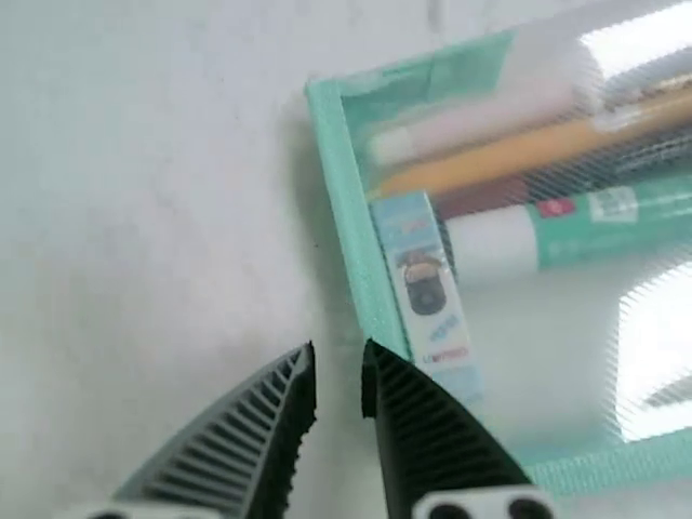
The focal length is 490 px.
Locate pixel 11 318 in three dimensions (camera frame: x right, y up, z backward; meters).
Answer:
(-0.117, -0.020, -0.171)

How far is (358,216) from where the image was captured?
0.146 m

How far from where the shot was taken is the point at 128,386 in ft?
0.510

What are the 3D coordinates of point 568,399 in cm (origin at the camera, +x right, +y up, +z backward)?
(5.9, -3.7, -13.1)

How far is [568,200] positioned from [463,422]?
0.258 feet

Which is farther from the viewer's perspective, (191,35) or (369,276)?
(191,35)

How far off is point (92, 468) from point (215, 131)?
0.381 ft

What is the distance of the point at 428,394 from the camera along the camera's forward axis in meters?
0.104

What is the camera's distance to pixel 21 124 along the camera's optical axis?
0.629 ft

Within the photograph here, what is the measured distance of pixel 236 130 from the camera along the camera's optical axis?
0.557 feet

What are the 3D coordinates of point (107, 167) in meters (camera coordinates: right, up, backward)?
(-0.086, 0.034, -0.177)

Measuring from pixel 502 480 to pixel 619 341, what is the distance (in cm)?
7.5

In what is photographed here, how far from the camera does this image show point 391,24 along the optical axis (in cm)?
17.0

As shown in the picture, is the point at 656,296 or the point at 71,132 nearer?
the point at 656,296

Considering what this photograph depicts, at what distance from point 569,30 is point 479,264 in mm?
82

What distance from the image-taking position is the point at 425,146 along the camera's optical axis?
155 millimetres

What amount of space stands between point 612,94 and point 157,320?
0.517ft

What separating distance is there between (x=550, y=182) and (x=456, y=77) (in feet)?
0.149

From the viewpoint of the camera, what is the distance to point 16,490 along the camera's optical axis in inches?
6.17

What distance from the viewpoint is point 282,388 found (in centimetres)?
11.0

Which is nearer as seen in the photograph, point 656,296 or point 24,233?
point 656,296
